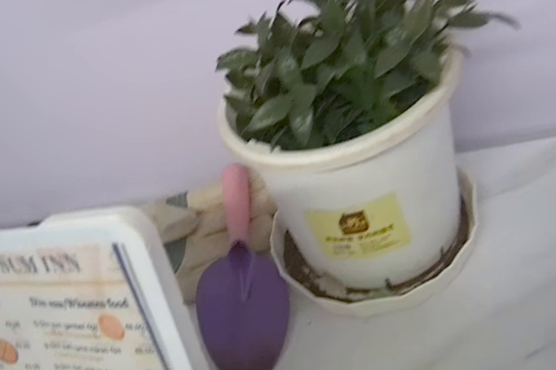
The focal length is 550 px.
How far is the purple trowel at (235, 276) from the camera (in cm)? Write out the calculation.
True size ≈ 6.4 cm
Edge pixels: (204, 273), (285, 283)
Size in the image = √((285 − 204)² + (283 − 273)²) = 82 px
Depth = focal length × true size ÷ size in the image = 550 × 6.4 ÷ 82 = 42.9 cm
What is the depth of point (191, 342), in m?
0.239
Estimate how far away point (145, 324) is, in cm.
23.7
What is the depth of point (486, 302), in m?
0.368
